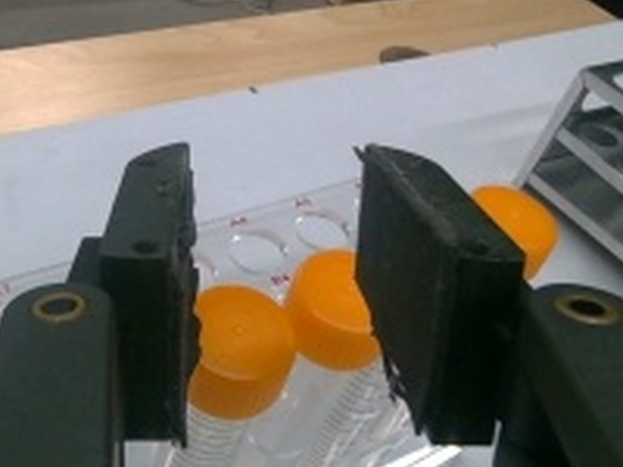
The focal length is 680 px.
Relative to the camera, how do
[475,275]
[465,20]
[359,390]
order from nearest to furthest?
[475,275]
[359,390]
[465,20]

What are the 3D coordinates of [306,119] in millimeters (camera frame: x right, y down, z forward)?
(-3, -62, 371)

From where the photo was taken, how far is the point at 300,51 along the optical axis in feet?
1.512

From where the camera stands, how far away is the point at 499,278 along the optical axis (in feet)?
0.257

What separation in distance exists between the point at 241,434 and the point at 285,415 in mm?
13

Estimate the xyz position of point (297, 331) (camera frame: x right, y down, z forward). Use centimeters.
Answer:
(-0.3, 1.7, 12.3)

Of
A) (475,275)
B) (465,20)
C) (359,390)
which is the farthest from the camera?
(465,20)

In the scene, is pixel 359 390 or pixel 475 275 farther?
pixel 359 390

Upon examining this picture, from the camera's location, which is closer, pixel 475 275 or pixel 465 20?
pixel 475 275

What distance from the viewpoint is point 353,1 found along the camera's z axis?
6.112 ft

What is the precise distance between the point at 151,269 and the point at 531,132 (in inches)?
14.80

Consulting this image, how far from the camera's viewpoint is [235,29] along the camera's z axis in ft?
1.517

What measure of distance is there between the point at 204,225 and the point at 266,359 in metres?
0.184

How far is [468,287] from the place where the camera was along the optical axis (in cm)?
7.9

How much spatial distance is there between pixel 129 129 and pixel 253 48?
0.496 feet

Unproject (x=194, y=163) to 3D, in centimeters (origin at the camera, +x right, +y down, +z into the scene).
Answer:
(-5.7, -3.4, 32.2)

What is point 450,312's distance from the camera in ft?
0.263

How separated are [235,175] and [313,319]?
211 millimetres

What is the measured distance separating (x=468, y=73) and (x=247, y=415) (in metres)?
0.379

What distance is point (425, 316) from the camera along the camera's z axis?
85 millimetres

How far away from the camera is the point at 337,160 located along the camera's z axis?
353mm

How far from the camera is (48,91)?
36.5cm
